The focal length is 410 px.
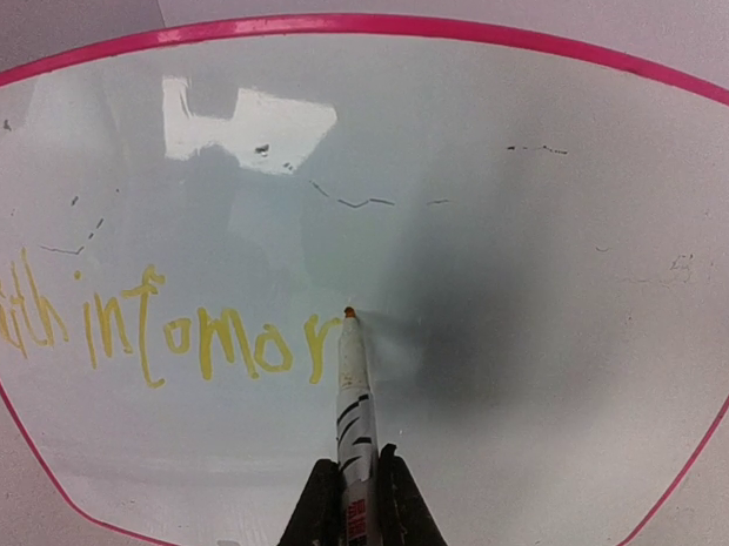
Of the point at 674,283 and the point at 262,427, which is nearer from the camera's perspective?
the point at 674,283

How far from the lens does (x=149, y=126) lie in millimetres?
110

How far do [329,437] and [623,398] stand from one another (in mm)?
133

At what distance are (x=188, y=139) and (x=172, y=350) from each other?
0.270 ft

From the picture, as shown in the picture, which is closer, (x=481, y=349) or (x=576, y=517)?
(x=481, y=349)

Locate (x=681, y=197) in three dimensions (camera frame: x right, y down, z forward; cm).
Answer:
(11.5, -2.7, 11.5)

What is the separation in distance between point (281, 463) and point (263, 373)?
5.4 cm

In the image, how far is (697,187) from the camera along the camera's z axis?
0.370 feet

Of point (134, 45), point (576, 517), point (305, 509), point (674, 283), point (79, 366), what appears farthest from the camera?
point (576, 517)

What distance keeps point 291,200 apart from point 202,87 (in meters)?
0.04

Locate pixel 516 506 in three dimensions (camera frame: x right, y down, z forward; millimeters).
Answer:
(82, 125, 183)

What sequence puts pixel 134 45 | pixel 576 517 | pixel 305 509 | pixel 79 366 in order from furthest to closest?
pixel 576 517 > pixel 79 366 > pixel 134 45 > pixel 305 509

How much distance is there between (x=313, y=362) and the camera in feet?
0.47

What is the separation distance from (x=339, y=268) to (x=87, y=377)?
0.14 m

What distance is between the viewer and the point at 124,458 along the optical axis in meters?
0.18

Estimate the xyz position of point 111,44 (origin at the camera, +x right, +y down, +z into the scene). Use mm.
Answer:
(-81, -74, 98)

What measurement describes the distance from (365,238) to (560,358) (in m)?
0.09

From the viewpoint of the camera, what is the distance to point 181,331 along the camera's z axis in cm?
14.2

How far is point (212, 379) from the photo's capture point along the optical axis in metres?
0.15

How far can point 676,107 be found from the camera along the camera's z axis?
10.2 cm

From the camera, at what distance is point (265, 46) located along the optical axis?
10.1 centimetres

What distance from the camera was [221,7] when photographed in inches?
3.77

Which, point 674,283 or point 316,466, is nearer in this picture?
point 316,466
